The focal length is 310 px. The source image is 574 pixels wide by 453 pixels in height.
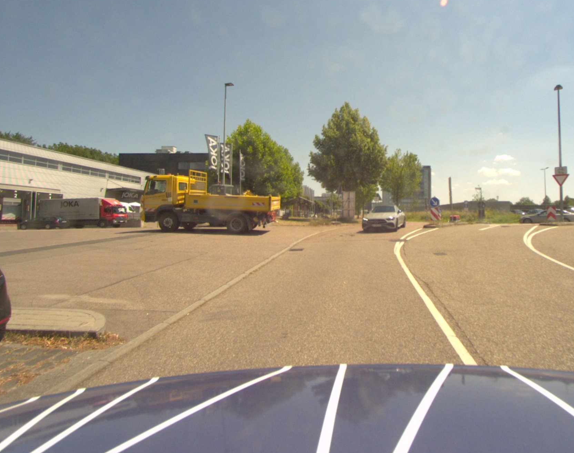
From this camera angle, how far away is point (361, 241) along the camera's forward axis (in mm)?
13484

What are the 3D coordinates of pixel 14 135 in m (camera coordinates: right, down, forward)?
(-62.69, -21.97, 86.45)

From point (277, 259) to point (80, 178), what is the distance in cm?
4810

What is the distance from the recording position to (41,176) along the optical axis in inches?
1723

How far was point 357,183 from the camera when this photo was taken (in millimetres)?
28646

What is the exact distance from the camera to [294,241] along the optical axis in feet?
46.4

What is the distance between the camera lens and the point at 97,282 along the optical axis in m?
7.45

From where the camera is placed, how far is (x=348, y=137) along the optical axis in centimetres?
2558

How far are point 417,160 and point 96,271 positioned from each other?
3921 centimetres

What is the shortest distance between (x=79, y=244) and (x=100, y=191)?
44.6 m

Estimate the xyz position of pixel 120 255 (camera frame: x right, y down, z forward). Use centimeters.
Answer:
(-483, 84, 1062)

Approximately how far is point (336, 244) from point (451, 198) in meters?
10.8

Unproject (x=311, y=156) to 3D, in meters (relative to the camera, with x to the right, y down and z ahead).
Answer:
(2.46, -6.41, 28.33)

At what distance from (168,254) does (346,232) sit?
10605 millimetres

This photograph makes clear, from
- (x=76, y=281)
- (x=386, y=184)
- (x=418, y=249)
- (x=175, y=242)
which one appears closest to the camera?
(x=76, y=281)

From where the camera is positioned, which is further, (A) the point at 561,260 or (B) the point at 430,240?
(B) the point at 430,240

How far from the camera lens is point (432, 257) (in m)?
8.99

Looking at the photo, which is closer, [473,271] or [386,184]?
[473,271]

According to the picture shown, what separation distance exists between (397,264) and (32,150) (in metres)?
48.1

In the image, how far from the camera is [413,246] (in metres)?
11.2

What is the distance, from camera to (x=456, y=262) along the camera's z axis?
7956 millimetres

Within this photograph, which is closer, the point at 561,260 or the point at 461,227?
the point at 561,260

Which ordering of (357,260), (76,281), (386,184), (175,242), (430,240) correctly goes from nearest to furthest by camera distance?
(76,281)
(357,260)
(430,240)
(175,242)
(386,184)
